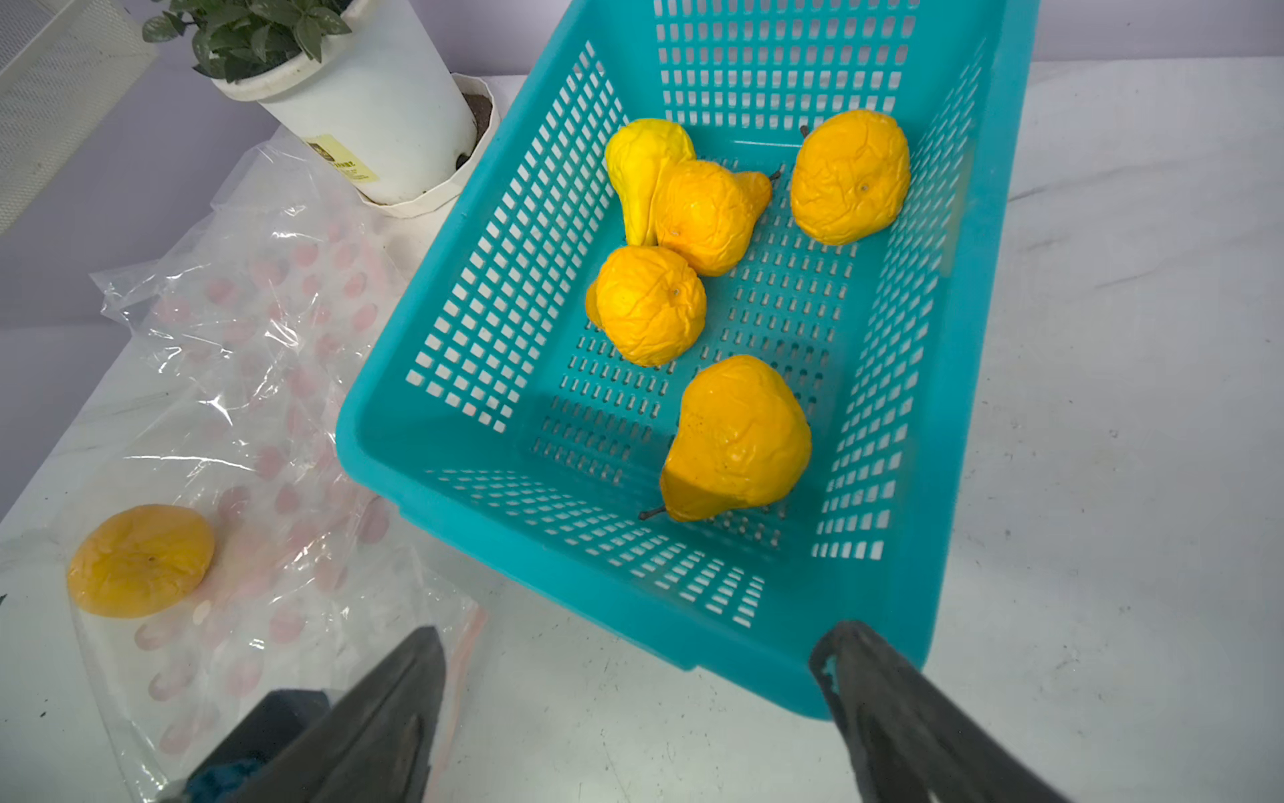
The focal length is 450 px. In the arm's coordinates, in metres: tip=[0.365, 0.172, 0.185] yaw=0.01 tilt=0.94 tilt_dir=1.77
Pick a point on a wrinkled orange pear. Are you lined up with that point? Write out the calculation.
Wrinkled orange pear: at (139, 559)
Spot straight below the gripper: (685, 643)
Error right in the image ≈ -0.393 m
Error up in the image ≈ 0.043 m
Image right, in the arm's axes = (cos(yaw), sin(yaw)) = (cos(0.01), sin(0.01)) = (1.000, 0.010)
Image up, in the arm's axes = (-sin(yaw), cos(yaw)) = (-0.010, 1.000)
Move = error right · image right + error up · image up = -0.393 · (1.000, 0.010) + 0.043 · (-0.010, 1.000) = (-0.393, 0.039) m
New position = tip + move = (0.365, 0.172) + (-0.393, 0.039) = (-0.028, 0.211) m
Distance to move = √((-0.393)² + 0.039²) = 0.395 m
Lined up (within 0.02 m)? 0.395 ≥ 0.02, so no
